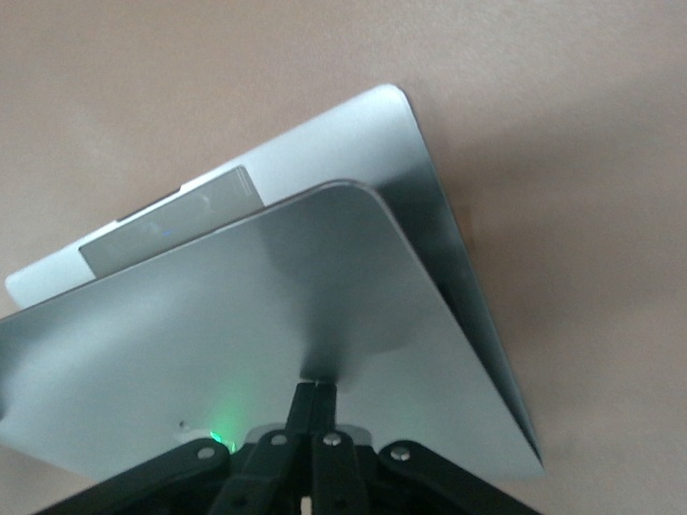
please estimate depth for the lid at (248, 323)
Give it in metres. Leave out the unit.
0.146
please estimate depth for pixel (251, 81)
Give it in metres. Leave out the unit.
0.193
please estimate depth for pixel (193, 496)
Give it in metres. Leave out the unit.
0.104
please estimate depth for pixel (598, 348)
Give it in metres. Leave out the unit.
0.192
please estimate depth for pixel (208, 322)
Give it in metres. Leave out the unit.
0.148
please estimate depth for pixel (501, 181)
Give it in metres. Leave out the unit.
0.178
